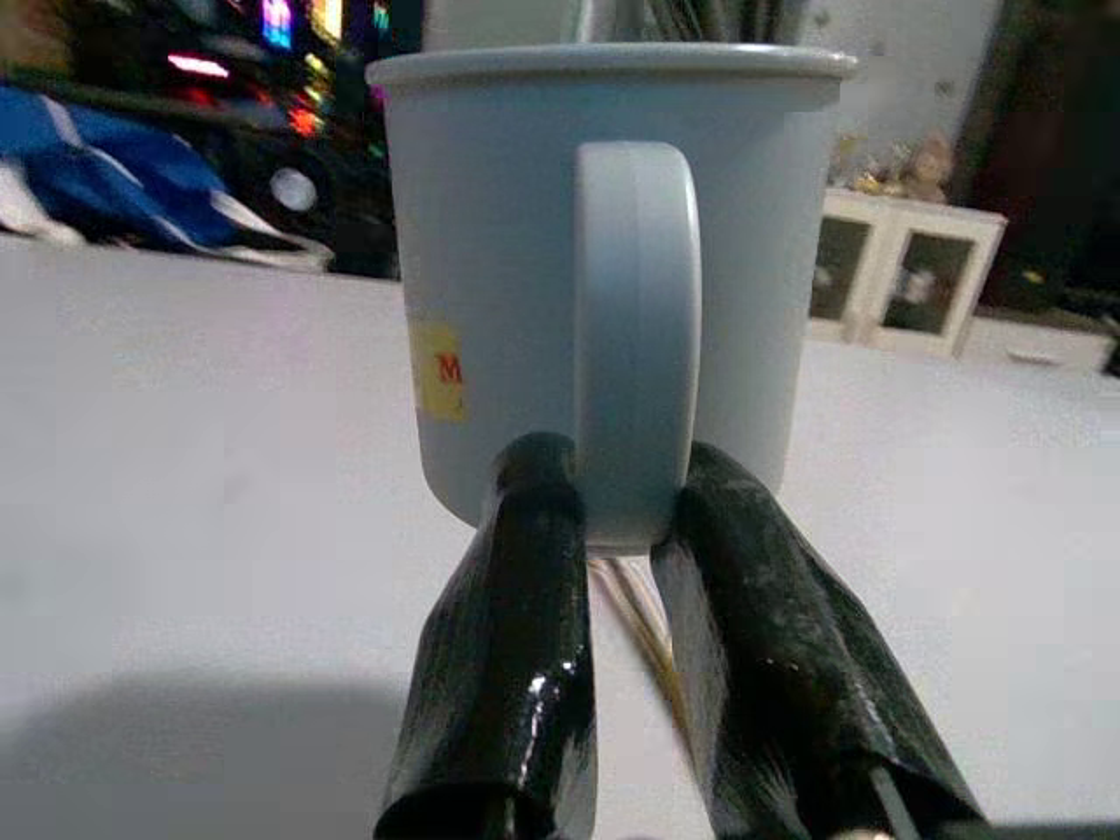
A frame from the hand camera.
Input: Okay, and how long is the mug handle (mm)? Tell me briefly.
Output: 51 mm end to end.
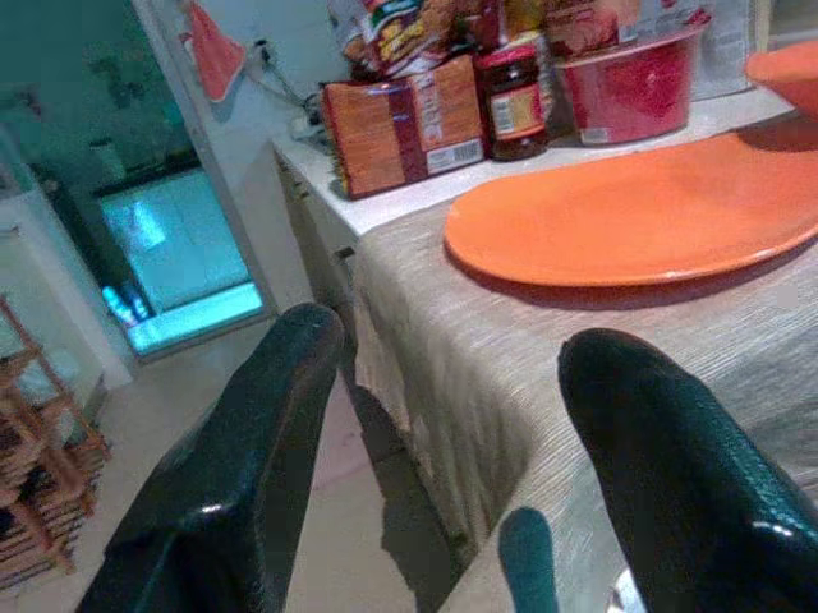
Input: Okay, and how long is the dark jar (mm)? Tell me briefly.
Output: 112 mm end to end.
